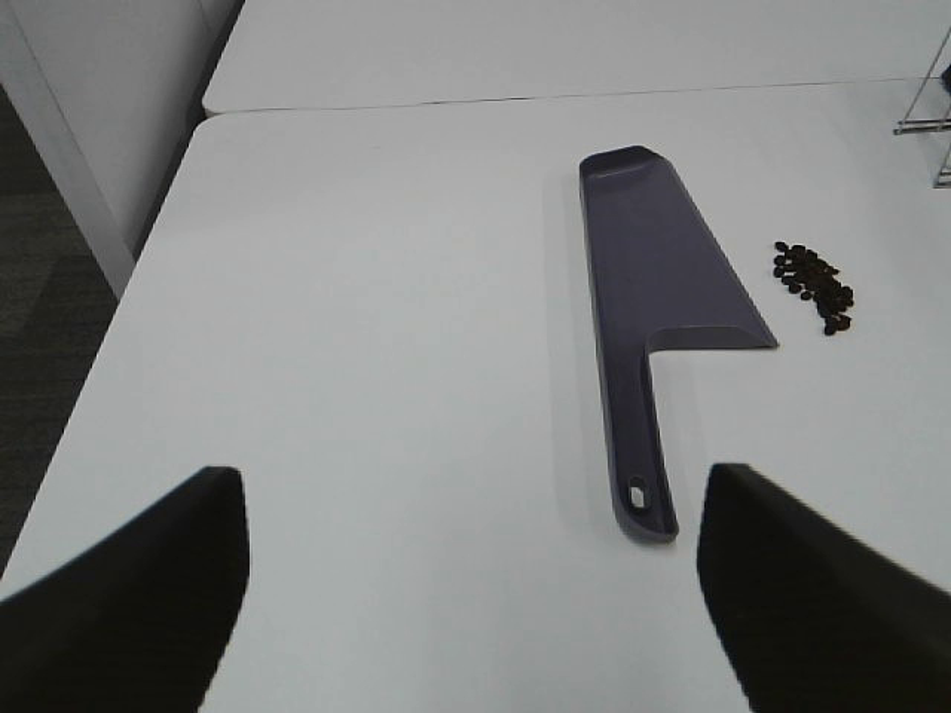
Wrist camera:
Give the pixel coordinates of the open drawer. open drawer not visible
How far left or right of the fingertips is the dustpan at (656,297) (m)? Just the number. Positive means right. 0.133
